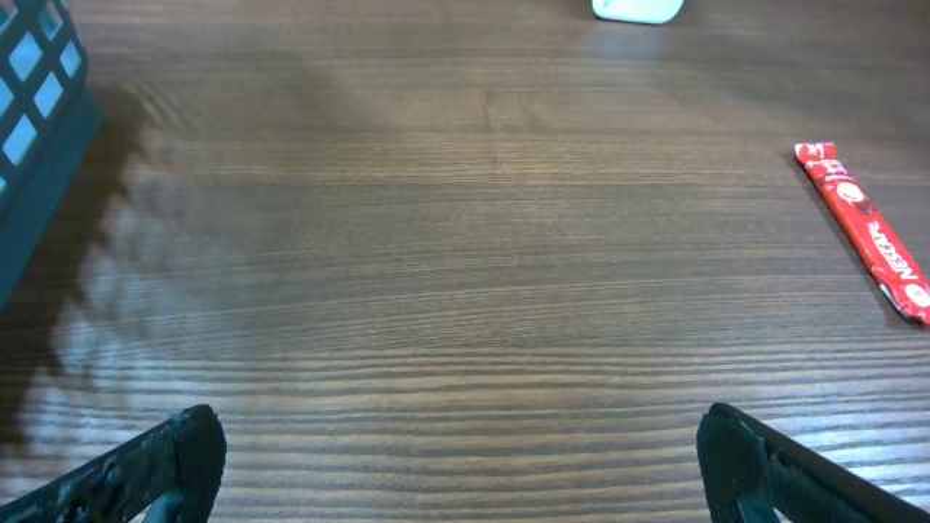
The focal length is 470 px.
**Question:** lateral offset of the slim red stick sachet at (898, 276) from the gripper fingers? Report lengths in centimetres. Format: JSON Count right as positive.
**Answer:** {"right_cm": 27.6}

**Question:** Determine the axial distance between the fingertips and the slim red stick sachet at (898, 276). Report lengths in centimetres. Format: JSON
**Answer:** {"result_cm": 19.3}

